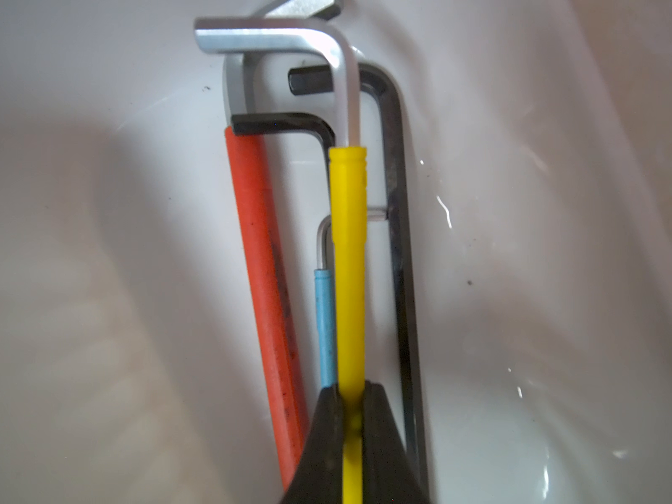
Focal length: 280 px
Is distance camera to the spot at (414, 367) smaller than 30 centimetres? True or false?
true
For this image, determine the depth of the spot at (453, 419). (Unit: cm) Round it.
around 12 centimetres
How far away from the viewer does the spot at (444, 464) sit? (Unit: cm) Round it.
around 12 centimetres
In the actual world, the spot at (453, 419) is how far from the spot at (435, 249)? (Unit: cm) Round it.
around 7 centimetres
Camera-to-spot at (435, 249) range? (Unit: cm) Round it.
around 12 centimetres
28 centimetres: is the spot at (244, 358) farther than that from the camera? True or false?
false
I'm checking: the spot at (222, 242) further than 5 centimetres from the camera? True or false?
true
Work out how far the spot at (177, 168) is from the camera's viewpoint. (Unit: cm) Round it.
around 11 centimetres
